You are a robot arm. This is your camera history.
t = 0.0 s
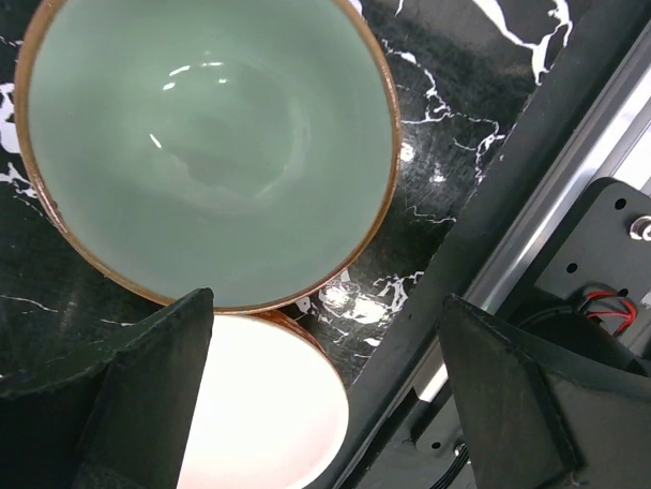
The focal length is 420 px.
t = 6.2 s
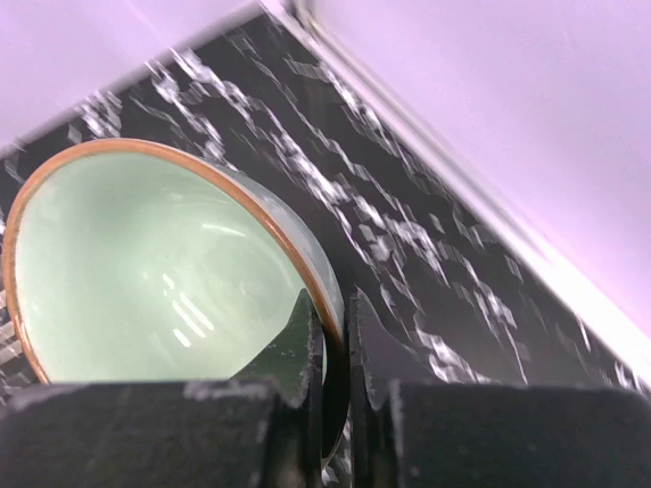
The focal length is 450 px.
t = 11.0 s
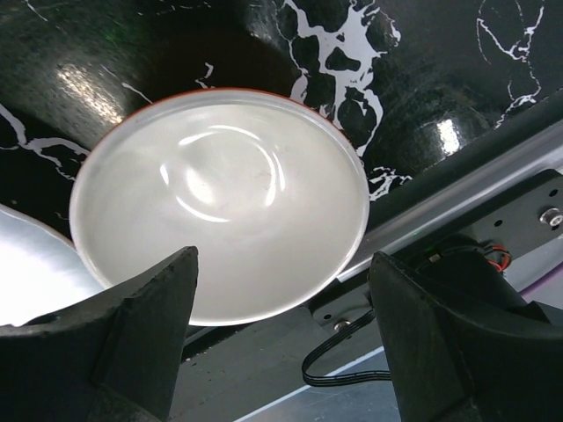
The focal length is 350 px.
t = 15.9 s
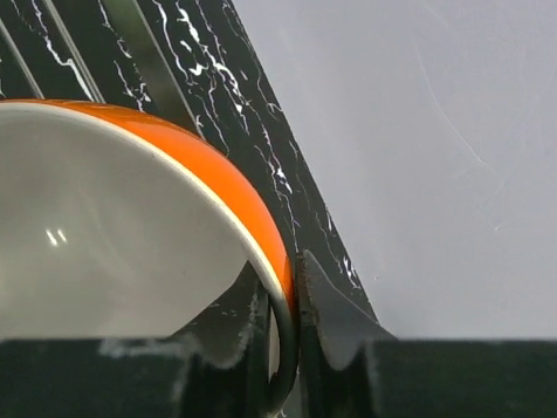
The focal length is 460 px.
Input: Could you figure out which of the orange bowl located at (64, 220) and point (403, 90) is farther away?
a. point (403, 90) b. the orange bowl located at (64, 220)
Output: a.
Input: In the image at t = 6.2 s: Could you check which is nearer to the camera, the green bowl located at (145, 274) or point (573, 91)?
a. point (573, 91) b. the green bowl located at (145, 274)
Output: b.
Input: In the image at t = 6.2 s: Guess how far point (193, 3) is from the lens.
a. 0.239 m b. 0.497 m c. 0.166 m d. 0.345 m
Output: b.
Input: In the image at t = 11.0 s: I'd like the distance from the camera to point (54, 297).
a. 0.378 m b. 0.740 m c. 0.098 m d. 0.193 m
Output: d.
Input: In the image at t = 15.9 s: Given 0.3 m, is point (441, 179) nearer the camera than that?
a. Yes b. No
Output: b.
